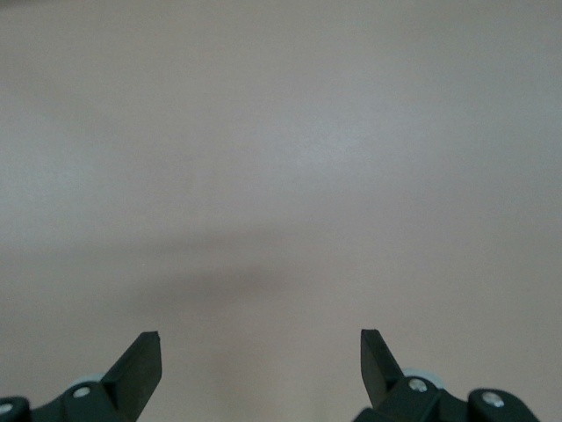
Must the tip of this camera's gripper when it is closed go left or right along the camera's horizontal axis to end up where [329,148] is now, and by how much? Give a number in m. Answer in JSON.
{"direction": "right", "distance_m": 0.096}

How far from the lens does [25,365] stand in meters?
0.682

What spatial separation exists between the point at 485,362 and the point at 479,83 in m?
0.532

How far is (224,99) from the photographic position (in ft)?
2.035

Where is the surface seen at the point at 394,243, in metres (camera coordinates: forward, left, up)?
(0.641, -0.211, -0.058)

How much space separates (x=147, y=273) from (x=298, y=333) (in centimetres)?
31.5

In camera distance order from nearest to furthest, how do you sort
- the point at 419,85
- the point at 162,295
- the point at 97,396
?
the point at 97,396, the point at 419,85, the point at 162,295

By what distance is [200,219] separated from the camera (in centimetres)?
64.6

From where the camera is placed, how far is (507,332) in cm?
65.3

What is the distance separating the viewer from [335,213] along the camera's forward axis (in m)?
0.638

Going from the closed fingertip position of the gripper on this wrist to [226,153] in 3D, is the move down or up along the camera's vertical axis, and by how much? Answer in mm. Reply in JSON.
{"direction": "up", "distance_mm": 169}

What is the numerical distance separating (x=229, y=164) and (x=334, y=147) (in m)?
0.196

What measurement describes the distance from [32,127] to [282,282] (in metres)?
0.555

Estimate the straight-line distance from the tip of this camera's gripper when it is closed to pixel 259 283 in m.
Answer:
0.499

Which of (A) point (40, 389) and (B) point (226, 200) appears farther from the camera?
(A) point (40, 389)

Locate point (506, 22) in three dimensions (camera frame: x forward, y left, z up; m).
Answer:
(0.595, -0.394, 0.335)

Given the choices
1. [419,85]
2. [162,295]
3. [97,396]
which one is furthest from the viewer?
[162,295]

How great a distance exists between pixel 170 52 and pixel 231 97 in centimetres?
13.6

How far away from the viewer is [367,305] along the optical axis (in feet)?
2.148

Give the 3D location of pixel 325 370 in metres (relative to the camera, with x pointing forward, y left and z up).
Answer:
(0.670, -0.083, -0.313)

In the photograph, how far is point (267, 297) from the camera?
0.658m

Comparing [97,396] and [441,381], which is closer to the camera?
[97,396]

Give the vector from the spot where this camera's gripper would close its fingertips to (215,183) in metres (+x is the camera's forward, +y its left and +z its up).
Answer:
(0.475, 0.116, 0.114)

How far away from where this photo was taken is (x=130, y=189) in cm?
64.1

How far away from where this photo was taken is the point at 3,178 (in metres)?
0.642

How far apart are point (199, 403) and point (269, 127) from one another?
0.565 m

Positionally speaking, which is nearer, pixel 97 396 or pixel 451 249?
pixel 97 396
